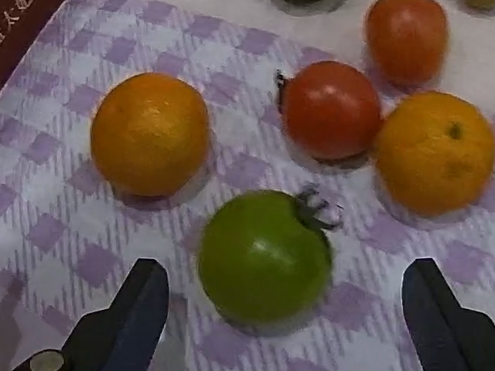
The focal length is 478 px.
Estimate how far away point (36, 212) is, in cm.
15.6
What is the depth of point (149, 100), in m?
0.140
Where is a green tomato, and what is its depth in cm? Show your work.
Position in the image: (265, 267)
Edges: (196, 260), (334, 256)
Apparent size = √((334 − 196)² + (260 − 256)²) = 138 px
Actual size ≈ 3.6 cm
Depth = focal length × actual size ÷ apparent size = 478 × 3.6 ÷ 138 = 12.5 cm
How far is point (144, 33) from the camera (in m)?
0.195
